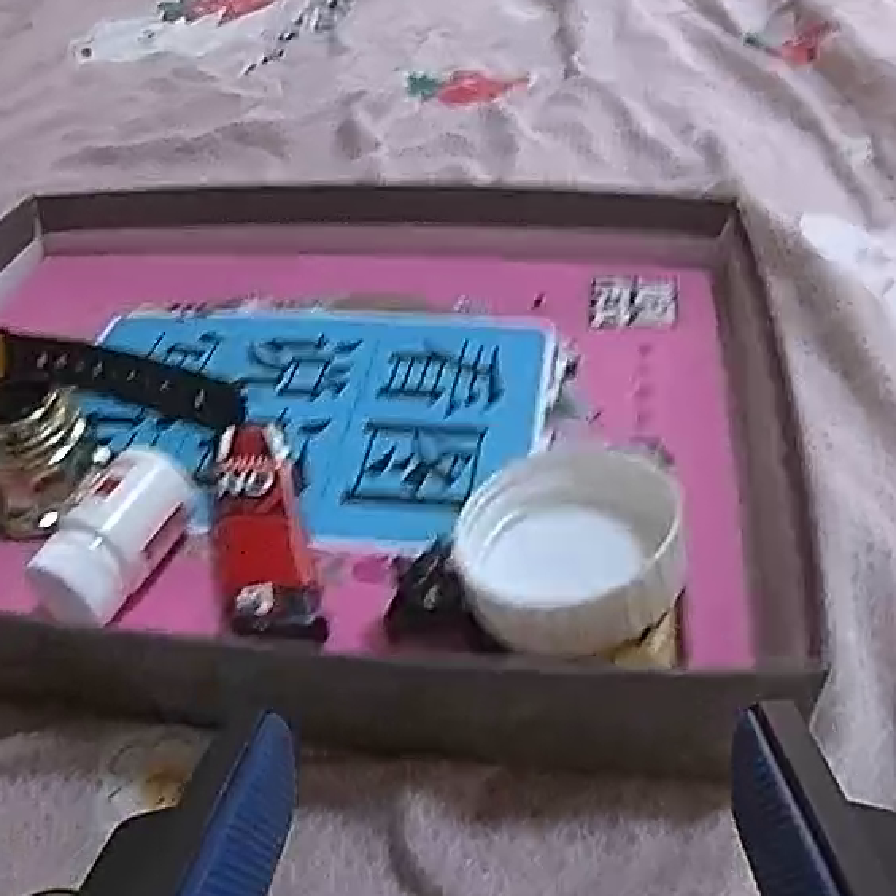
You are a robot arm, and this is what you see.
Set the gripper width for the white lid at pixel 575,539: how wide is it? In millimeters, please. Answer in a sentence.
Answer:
Measured across, the white lid at pixel 575,539 comes to 50 millimeters.
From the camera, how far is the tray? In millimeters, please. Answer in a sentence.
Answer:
The estimated depth of the tray from the camera is 370 millimeters.
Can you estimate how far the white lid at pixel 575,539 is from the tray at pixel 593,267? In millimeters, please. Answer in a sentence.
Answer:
Measured point to point, the tray at pixel 593,267 and the white lid at pixel 575,539 are 180 millimeters apart.
